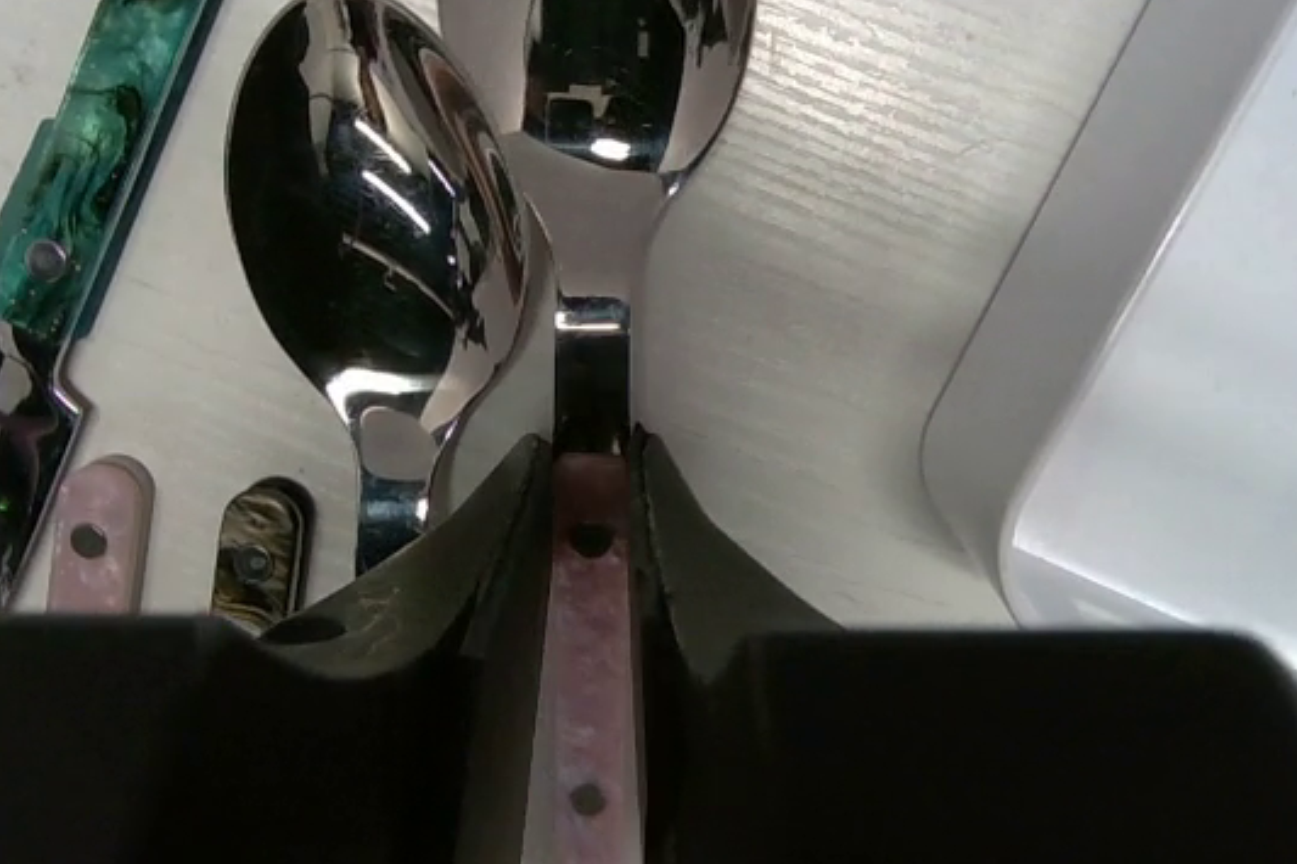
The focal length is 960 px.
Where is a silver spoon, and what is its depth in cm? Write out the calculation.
Pixel: (378, 217)
Opposite edges: (295, 0), (455, 429)
Span in pixels = sqrt((455 - 295)**2 + (429 - 0)**2) = 458 px
True span ~ 6.1 cm
Depth = focal length * true span / span in pixels = 960 * 6.1 / 458 = 12.8 cm
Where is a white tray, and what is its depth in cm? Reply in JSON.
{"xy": [1169, 441], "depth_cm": 14.4}
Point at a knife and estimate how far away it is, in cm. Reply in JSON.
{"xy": [6, 410], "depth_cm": 14.7}
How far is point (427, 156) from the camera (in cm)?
12.4
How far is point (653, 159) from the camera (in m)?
0.13
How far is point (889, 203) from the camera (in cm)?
14.0
